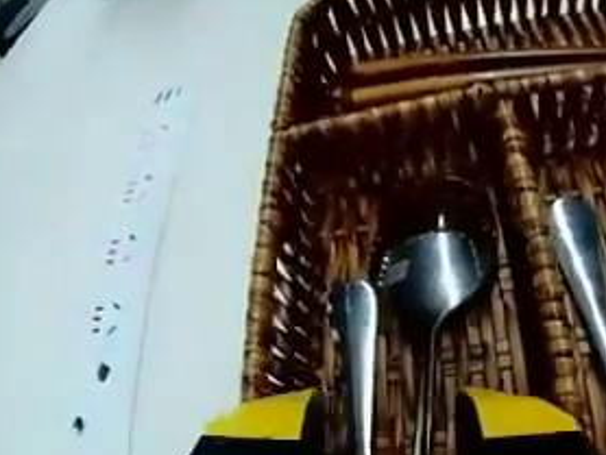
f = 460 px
**Question:** Calculate the distance from the surface at 395,386 to the surface at 164,46.
(A) 18.8 centimetres
(B) 5.6 centimetres
(C) 34.7 centimetres
(D) 10.2 centimetres
**Answer:** C

**Question:** Calculate the distance from the surface at 92,240 to the surface at 177,292.
(A) 9.2 centimetres
(B) 6.1 centimetres
**Answer:** A

**Question:** Calculate the distance from the surface at 203,125 to the surface at 485,329.
(A) 10.9 centimetres
(B) 20.8 centimetres
**Answer:** B

